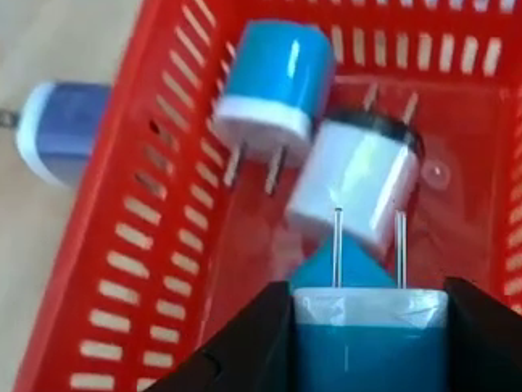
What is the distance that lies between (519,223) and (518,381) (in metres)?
0.083

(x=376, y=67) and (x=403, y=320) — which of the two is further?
(x=376, y=67)

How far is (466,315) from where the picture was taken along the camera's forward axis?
82mm

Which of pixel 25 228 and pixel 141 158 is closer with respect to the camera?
pixel 141 158

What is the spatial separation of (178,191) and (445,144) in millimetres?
85

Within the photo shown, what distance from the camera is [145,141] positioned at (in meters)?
0.138

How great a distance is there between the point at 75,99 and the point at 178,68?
0.039 m

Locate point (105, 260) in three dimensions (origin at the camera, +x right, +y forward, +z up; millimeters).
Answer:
(-36, 128, -15)

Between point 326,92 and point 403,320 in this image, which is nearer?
point 403,320

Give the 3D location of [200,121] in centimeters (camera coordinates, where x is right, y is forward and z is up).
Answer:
(-1.7, 15.9, 2.2)

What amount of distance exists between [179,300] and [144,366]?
0.070ft

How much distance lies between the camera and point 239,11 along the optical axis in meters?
0.168

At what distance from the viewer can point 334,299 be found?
0.089 meters

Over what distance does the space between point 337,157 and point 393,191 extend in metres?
0.018

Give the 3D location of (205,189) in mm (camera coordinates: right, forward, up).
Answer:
(-16, 164, 2)

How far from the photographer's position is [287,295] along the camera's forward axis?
96 millimetres

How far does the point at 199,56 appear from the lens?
0.155m

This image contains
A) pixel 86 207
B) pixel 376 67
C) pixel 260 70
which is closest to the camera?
pixel 86 207

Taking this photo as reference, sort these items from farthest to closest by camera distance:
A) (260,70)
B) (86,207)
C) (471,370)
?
1. (260,70)
2. (86,207)
3. (471,370)

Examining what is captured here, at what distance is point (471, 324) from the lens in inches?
3.12

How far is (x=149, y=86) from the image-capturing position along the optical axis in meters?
0.137

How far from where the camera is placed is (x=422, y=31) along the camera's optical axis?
0.160 metres
